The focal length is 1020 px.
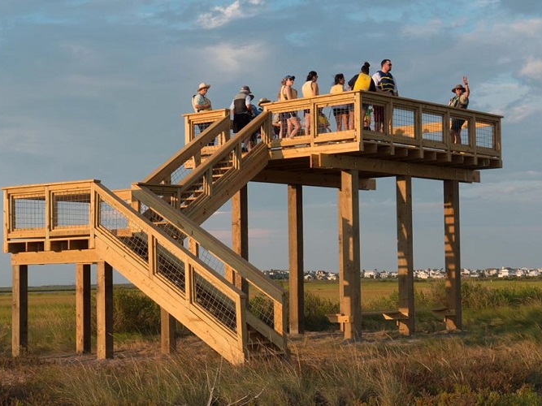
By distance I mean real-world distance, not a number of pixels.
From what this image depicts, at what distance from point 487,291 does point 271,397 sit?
2233 centimetres

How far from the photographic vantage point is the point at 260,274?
19.1m

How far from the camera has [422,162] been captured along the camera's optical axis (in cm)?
2698

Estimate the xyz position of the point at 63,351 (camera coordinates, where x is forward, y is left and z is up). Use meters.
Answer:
(25.48, 5.18, -3.71)

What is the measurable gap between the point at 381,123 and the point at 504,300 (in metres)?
12.6

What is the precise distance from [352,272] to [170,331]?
15.1 feet

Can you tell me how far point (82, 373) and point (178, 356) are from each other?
1768 millimetres

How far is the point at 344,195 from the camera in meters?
24.2

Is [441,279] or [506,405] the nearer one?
[506,405]

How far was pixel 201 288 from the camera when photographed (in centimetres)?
1976

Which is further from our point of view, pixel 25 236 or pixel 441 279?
pixel 441 279

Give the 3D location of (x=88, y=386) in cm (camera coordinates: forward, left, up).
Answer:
(1506, 270, -271)

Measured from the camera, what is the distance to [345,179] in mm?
24257

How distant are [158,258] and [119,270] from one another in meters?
1.35

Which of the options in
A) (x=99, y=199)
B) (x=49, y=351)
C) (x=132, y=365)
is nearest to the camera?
(x=132, y=365)

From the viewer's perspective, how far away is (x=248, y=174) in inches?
944

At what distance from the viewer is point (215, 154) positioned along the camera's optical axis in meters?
22.4

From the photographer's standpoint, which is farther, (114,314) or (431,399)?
(114,314)

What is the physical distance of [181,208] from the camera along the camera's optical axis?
21.8m

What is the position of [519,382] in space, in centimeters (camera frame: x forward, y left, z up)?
(1634, -398, -287)

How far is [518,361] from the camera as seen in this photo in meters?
17.7

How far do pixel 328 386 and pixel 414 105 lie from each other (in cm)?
1169

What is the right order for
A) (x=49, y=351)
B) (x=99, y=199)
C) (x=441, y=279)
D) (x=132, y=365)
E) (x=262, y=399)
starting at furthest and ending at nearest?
(x=441, y=279) > (x=49, y=351) > (x=99, y=199) > (x=132, y=365) > (x=262, y=399)
